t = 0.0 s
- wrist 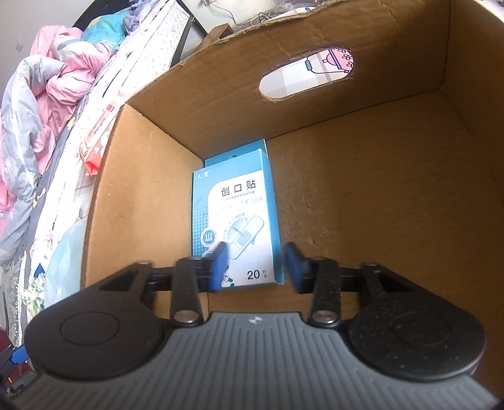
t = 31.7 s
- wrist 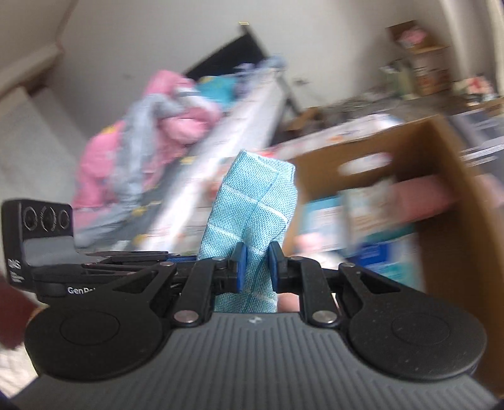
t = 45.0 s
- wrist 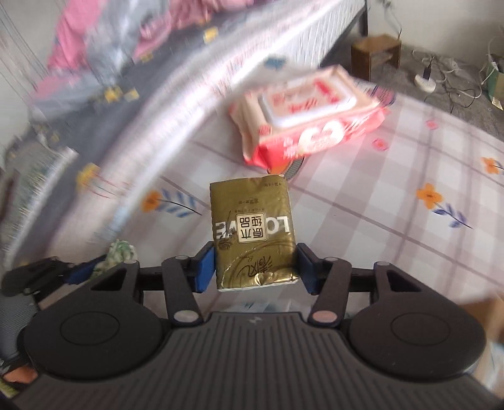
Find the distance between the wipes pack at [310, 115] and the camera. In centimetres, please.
26.1 centimeters.
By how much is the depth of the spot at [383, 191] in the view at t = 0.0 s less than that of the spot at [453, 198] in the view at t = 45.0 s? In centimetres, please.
7.2 centimeters.
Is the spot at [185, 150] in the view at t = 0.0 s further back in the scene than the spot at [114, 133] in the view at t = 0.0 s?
Yes.
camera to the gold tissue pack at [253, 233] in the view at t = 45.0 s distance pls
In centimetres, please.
12.2 centimeters.
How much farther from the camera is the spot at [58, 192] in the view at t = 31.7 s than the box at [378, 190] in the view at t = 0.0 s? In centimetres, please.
204.9 centimeters.
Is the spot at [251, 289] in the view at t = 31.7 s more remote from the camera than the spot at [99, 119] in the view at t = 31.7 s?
No.
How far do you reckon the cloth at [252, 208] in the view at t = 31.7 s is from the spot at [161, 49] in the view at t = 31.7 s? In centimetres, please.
250.0 centimeters.
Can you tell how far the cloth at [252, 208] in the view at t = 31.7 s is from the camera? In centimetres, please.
14.5 centimeters.
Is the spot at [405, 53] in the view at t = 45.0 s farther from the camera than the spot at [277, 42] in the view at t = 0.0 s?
Yes.
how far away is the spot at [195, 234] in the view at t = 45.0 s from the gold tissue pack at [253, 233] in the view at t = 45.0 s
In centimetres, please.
18.1 centimeters.
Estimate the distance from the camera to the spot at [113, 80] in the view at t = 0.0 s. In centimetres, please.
57.8 centimeters.
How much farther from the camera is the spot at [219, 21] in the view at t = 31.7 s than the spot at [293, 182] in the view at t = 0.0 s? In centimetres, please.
144.7 centimeters.
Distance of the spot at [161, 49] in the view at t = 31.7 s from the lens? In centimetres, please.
192.3 centimeters.
